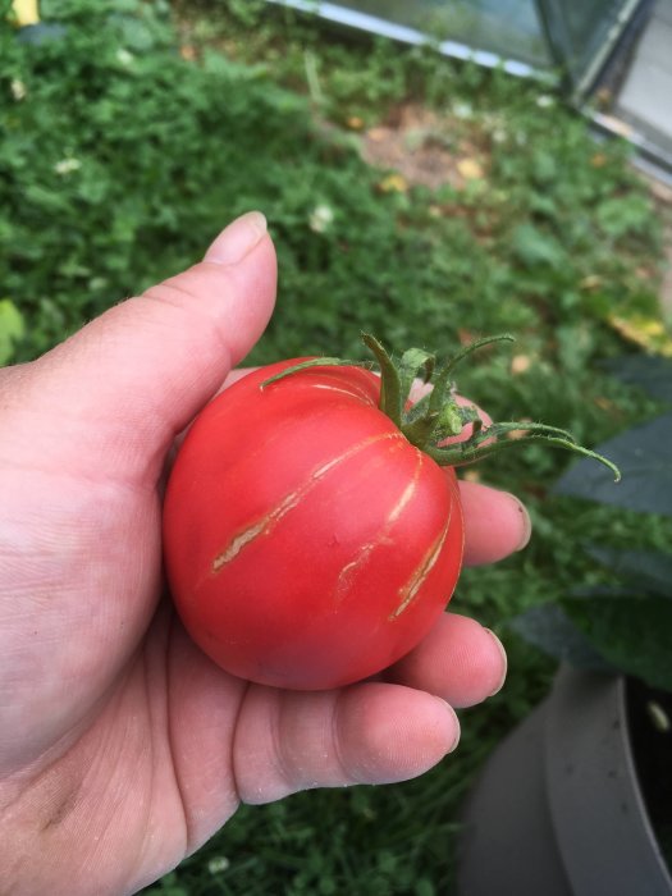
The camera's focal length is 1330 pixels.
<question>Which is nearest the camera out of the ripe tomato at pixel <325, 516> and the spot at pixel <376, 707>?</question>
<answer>The ripe tomato at pixel <325, 516>.</answer>
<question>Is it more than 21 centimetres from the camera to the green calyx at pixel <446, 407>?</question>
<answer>Yep.</answer>
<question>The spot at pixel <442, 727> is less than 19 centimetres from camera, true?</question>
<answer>Nope.</answer>
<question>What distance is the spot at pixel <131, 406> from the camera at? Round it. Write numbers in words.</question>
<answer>Thirty centimetres.</answer>
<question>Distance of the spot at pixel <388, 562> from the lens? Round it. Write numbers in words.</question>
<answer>Twenty-six centimetres.</answer>
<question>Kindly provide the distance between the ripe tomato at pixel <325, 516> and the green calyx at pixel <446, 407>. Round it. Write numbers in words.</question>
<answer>Three centimetres.</answer>
